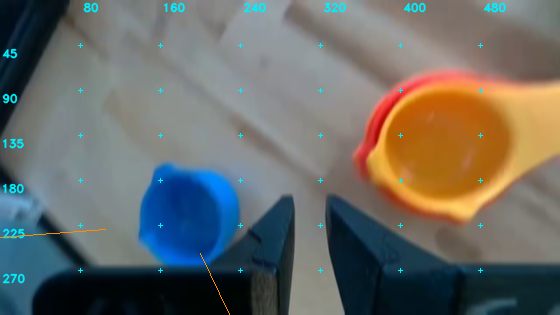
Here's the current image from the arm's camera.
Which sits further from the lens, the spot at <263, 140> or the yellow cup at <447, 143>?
The spot at <263, 140>.
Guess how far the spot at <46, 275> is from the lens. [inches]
12.7 inches.
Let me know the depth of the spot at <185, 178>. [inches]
8.8 inches.
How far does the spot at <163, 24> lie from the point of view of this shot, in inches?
10.8 inches.
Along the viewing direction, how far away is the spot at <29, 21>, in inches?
11.8 inches.
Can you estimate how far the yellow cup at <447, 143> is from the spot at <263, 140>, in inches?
5.6 inches.
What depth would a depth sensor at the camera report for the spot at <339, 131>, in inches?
9.1 inches.
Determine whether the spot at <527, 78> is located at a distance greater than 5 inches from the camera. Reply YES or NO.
YES.
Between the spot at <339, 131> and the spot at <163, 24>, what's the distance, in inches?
7.9 inches.
